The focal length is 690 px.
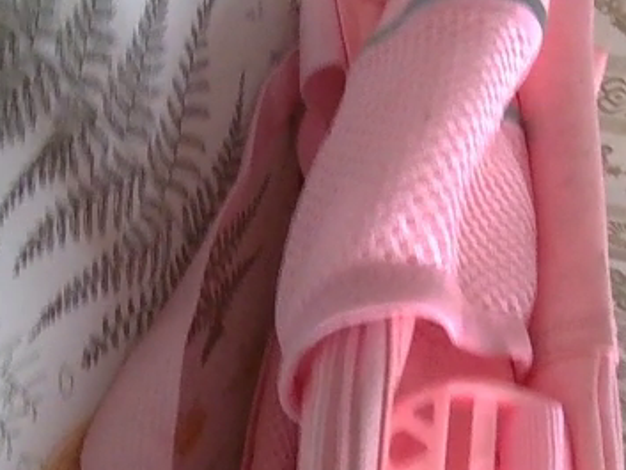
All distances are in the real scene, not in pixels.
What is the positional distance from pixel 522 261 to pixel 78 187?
0.11 m

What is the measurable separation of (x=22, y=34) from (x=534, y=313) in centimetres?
13.5

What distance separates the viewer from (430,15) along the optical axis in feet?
0.53

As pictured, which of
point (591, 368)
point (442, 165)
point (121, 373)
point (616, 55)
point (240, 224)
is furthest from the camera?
point (616, 55)

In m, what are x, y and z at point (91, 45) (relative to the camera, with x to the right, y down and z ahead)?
(-0.049, -0.041, 0.156)

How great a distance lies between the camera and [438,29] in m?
0.16

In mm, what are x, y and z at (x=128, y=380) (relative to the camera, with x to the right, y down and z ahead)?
(-51, 40, 189)

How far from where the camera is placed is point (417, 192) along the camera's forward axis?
131mm

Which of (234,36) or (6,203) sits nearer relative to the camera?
(6,203)

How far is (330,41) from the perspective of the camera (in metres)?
0.20

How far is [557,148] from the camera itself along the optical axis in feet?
0.65

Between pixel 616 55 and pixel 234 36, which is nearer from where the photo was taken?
pixel 234 36

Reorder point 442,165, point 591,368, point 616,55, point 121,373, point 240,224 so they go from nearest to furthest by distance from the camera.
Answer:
point 442,165
point 591,368
point 121,373
point 240,224
point 616,55

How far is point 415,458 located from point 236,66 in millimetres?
127

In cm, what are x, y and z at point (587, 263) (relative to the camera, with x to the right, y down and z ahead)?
(7.2, 0.7, 17.8)

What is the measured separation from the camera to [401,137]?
0.460 ft

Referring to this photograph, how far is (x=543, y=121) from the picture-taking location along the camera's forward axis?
7.96 inches

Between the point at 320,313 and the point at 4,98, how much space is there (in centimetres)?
7.6

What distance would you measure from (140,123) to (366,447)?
0.11 metres

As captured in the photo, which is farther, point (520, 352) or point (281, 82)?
point (281, 82)

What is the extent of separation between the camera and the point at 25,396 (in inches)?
6.39

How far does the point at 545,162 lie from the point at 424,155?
74 mm

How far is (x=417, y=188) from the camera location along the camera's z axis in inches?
5.19
